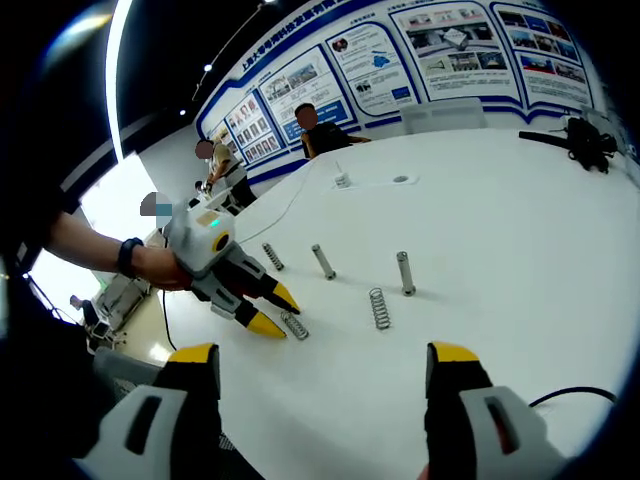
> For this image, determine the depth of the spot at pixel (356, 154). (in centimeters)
Maybe 87.1 cm.
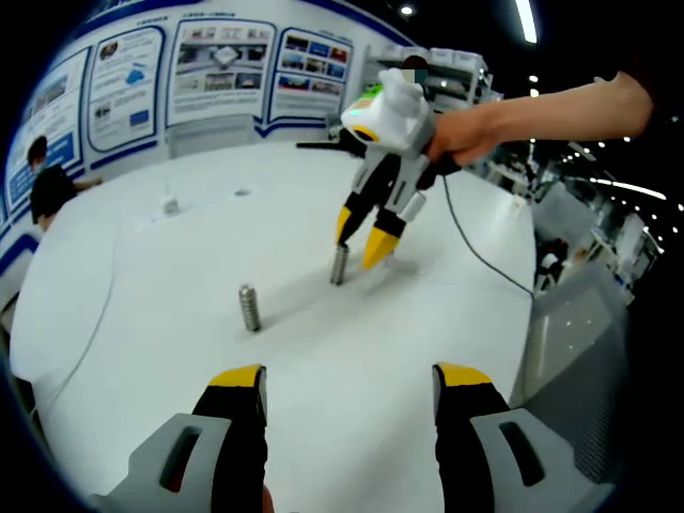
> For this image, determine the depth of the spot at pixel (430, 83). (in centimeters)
Maybe 262.8 cm.
